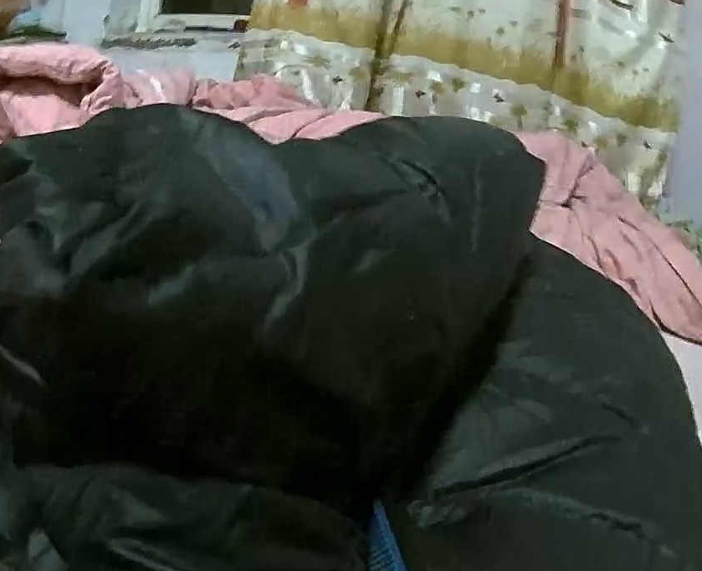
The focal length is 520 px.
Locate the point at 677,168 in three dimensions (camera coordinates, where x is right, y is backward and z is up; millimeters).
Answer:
(960, -1264, 371)

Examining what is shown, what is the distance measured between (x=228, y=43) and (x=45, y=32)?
707 millimetres

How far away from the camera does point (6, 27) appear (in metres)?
1.370

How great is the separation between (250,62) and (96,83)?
815mm

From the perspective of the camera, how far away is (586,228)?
73.2 centimetres

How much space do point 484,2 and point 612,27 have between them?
0.350 metres

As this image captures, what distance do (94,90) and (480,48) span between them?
95.7cm

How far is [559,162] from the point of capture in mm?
883

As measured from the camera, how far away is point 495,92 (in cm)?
121.8

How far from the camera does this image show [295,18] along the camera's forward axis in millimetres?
1247

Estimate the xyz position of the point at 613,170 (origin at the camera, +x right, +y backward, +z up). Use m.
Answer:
(0.718, -1.252, 0.330)

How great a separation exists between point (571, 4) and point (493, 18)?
0.252 metres

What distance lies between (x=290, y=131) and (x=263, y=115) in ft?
0.184

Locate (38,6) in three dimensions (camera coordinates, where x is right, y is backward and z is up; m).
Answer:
(-1.135, -1.513, 1.145)

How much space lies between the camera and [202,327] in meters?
0.099

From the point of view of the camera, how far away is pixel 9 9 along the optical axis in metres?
1.400

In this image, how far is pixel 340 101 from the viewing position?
4.261 ft

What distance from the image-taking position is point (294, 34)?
1.258 meters
